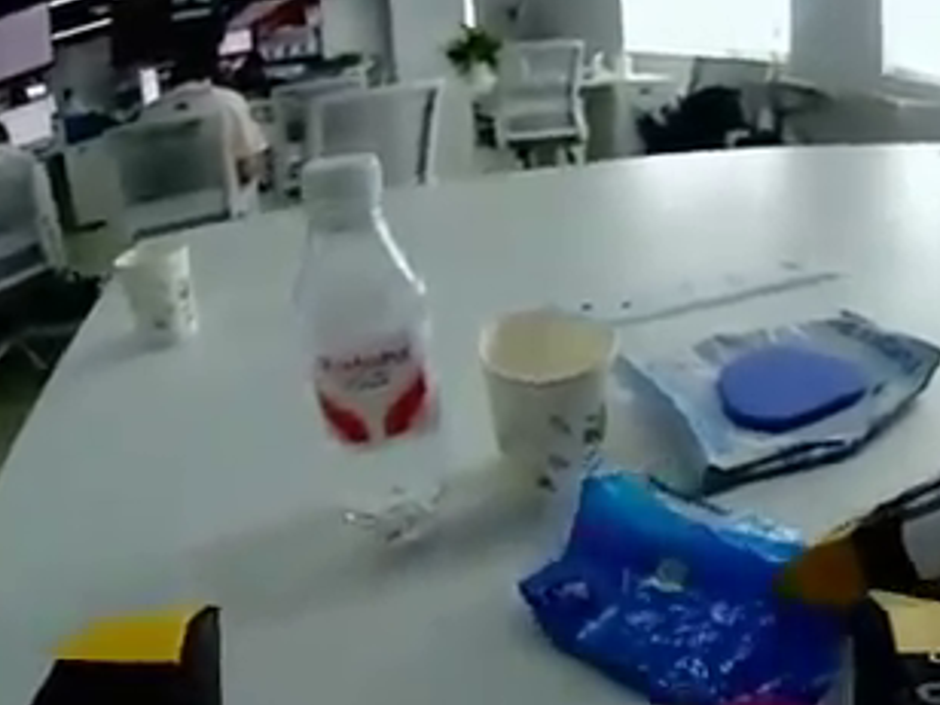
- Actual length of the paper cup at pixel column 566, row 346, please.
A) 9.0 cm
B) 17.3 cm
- A)
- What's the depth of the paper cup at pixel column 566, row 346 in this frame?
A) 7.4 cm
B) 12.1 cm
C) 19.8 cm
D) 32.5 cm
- D)
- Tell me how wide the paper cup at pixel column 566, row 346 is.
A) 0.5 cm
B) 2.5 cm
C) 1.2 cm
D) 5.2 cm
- D)
